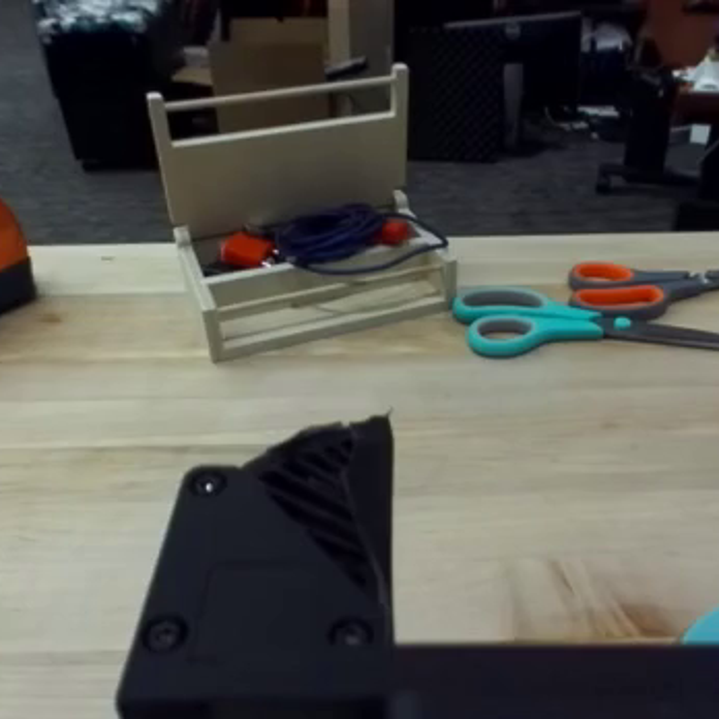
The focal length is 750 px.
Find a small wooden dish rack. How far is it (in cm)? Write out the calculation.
Position in the image: (259, 176)
Edges: (174, 230), (404, 178)
Size in pixels = sqrt((404 - 174)^2 + (230 - 178)^2) = 236 px
Real size: about 18.3 cm
Distance from the camera = focal length * real size / size in pixels = 750 * 18.3 / 236 = 58.2 cm
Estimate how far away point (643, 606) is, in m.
0.35
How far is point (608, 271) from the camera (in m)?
0.58
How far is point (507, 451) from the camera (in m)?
0.44
